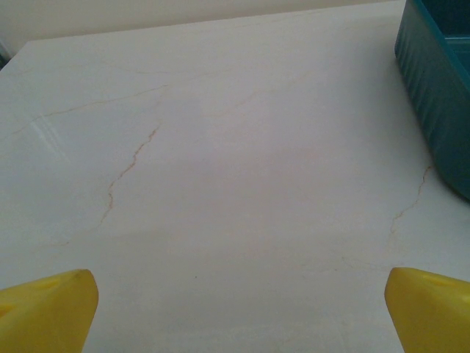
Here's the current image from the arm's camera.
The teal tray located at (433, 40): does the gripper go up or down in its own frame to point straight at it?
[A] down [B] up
[B] up
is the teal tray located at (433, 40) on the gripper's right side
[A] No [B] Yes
[B] Yes
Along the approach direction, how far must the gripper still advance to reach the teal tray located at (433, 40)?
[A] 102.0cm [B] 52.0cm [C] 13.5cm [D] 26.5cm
[C] 13.5cm
